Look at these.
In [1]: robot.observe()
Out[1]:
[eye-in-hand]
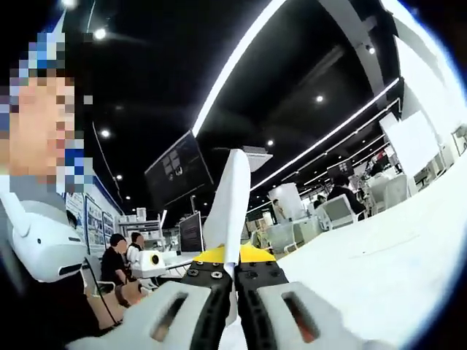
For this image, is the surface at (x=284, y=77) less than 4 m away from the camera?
Yes.
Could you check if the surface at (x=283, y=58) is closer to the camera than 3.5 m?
Yes.
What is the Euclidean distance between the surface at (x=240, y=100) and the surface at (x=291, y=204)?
Straight line: 4.58 m.
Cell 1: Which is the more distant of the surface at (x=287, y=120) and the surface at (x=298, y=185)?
Farther: the surface at (x=298, y=185)
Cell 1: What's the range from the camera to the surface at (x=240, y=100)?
2.41 m from the camera.
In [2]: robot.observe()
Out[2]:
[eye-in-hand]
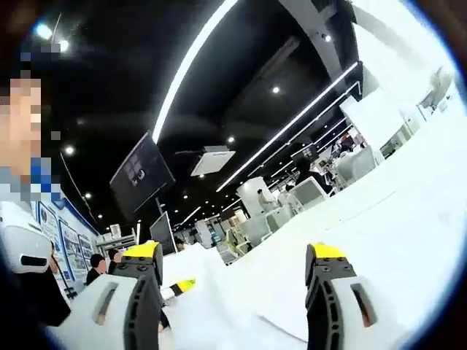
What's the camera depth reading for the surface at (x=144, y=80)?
1.59 m or so.
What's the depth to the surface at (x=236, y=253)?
Looks like 2.37 m.
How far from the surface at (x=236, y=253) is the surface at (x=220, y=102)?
approx 2.71 m
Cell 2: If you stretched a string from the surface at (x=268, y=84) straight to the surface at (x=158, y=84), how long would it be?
Just about 2.06 m.
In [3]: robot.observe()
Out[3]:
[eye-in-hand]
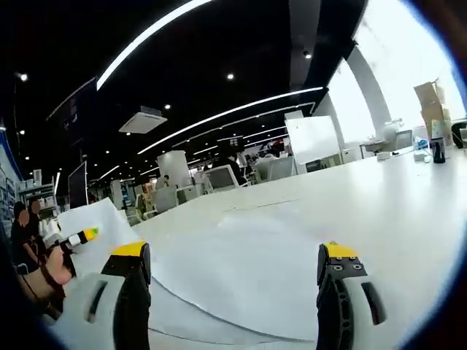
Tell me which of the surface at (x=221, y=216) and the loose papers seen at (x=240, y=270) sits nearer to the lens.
Pretty sure it's the loose papers seen at (x=240, y=270).
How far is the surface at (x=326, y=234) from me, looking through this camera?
It's roughly 0.22 m from the lens.
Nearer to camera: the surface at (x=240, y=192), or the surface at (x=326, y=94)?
That's the surface at (x=240, y=192).
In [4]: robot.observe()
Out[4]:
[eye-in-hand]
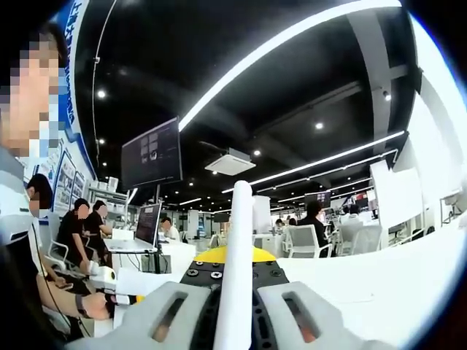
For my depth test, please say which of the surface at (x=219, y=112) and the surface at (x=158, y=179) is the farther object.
Looks like the surface at (x=219, y=112).
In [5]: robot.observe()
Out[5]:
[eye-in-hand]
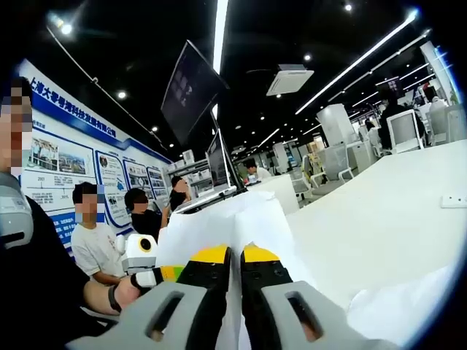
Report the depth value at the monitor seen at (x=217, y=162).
Around 0.72 m.
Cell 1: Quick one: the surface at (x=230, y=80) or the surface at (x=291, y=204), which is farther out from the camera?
The surface at (x=291, y=204) is the farther one.
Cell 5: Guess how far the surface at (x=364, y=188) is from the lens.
Roughly 0.38 m.
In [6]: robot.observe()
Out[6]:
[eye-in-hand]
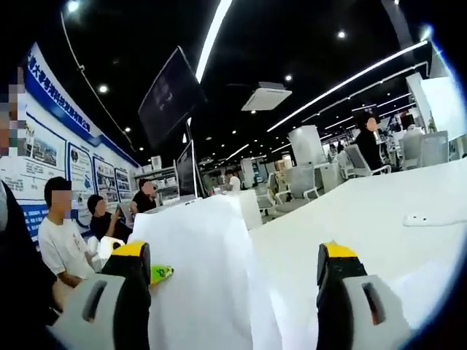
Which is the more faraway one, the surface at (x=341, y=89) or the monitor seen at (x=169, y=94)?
Farther: the surface at (x=341, y=89)
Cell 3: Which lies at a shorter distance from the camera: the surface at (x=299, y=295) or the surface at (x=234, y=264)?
Going with the surface at (x=299, y=295).
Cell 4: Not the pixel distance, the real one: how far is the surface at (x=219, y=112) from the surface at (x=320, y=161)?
Straight line: 2.95 m.
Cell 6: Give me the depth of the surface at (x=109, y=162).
2.48 m, roughly.
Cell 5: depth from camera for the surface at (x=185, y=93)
The surface at (x=185, y=93) sits about 0.68 m away.
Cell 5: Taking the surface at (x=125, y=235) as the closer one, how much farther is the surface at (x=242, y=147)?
It's 3.48 m deeper.
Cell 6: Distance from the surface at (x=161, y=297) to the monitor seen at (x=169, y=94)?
About 0.78 m.
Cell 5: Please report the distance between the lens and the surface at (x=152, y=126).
That's 3.33 m.
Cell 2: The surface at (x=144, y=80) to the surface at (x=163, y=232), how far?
I'd say 2.05 m.
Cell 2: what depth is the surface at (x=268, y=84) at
Its depth is about 2.64 m.
